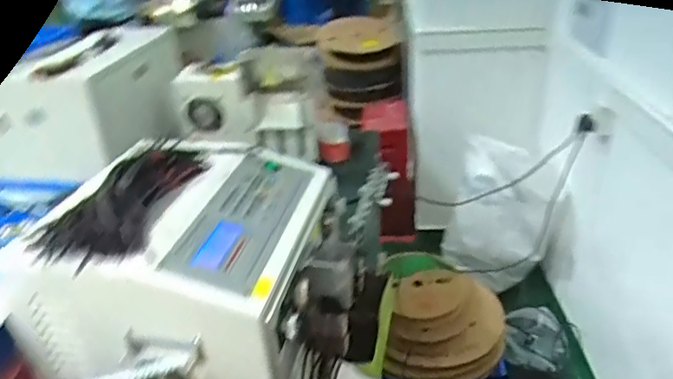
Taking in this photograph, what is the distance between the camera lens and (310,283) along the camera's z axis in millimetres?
831

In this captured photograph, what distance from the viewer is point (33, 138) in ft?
4.720

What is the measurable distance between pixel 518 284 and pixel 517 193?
18.11 inches

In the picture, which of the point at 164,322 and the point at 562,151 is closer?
the point at 164,322

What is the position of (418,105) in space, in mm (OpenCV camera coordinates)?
(347, -358, 2429)

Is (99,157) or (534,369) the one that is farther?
(534,369)

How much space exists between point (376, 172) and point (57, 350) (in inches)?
29.15

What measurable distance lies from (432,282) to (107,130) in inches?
38.84

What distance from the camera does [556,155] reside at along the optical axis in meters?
1.504

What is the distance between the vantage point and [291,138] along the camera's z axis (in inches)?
64.17

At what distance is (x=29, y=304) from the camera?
2.623ft

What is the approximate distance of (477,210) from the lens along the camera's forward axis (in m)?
1.784

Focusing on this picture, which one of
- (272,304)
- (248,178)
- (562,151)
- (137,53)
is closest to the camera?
(272,304)

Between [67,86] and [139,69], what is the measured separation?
242 mm

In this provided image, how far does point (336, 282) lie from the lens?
85.4 centimetres

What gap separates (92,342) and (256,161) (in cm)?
40.3

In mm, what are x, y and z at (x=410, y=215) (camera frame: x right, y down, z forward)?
(285, 102, 2206)

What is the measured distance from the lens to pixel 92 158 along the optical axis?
1.460 m

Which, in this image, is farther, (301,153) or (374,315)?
(301,153)

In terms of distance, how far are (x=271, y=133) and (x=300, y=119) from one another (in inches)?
4.73

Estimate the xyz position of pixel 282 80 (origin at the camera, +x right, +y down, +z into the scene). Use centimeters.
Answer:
(-14.3, -28.7, 151.4)

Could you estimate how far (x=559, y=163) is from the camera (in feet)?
4.976

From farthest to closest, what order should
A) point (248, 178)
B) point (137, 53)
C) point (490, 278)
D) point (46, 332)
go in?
1. point (490, 278)
2. point (137, 53)
3. point (248, 178)
4. point (46, 332)
